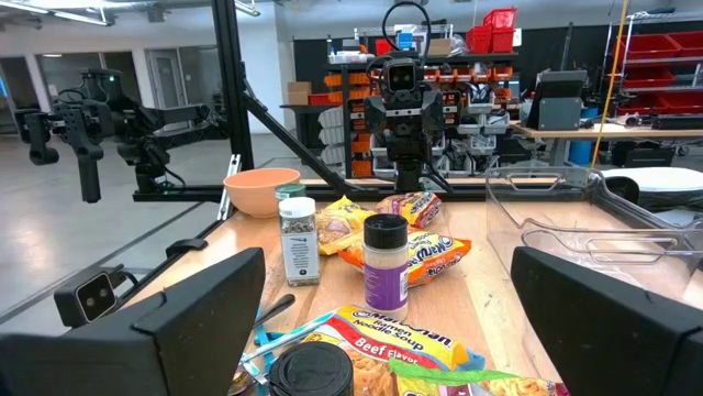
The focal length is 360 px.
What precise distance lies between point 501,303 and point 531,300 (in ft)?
1.13

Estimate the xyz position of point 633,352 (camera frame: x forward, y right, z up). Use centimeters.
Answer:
(6.5, 5.2, -2.9)

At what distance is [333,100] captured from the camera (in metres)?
2.90

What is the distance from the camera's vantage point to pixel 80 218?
3.34 meters

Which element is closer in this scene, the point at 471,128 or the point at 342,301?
the point at 342,301

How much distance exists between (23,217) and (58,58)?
2744 mm

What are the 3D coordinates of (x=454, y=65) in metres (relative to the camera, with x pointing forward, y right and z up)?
(2.203, 0.629, 0.834)

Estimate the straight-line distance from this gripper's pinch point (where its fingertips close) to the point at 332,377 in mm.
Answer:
108

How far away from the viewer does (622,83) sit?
141.58 inches

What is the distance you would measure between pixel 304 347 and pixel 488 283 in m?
0.32

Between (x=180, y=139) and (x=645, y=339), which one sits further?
(x=180, y=139)

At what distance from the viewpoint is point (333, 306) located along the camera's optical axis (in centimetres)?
41.3

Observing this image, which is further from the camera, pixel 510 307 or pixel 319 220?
pixel 319 220

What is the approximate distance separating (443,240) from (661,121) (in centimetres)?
239.2

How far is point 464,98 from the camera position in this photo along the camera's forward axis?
2216mm

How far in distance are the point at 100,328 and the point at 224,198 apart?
69.0 cm

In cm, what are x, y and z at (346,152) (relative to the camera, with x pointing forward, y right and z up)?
(274.1, -5.1, 36.2)

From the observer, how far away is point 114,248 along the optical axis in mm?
2715

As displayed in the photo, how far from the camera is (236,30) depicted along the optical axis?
71.1 cm

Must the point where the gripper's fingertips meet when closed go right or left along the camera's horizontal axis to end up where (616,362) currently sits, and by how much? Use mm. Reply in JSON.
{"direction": "right", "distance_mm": 42}

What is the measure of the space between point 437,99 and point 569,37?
472.2cm

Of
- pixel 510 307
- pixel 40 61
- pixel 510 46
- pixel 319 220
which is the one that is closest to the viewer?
pixel 510 307

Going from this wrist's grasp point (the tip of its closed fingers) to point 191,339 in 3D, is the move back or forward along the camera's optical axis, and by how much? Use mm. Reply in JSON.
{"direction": "back", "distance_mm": 41}

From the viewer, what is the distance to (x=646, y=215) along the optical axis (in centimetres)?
57.0

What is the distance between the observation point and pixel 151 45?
4.96 meters

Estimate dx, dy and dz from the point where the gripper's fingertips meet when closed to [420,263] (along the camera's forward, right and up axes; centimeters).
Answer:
(31.8, 7.0, -5.8)

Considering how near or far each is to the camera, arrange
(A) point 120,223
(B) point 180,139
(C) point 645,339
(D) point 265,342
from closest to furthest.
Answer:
1. (C) point 645,339
2. (D) point 265,342
3. (B) point 180,139
4. (A) point 120,223
